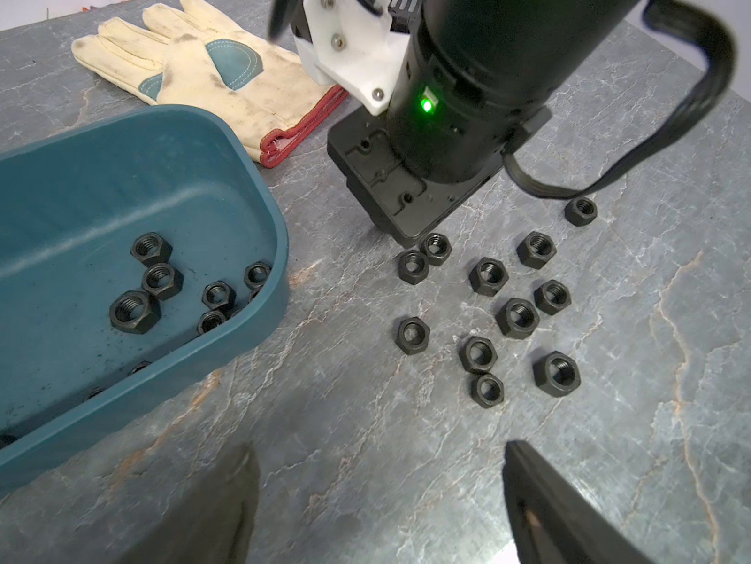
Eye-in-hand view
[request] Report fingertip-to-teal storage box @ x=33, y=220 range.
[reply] Something like 27.1 cm.
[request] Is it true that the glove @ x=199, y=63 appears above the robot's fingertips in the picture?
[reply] Yes.
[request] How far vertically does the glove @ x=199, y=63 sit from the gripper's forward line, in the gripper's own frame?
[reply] Around 12.2 cm up, I think.
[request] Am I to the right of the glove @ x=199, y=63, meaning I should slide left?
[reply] Yes
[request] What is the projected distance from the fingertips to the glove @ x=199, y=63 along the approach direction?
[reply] Roughly 28.9 cm.
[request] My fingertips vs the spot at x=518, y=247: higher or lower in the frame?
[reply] The fingertips are lower in the frame.
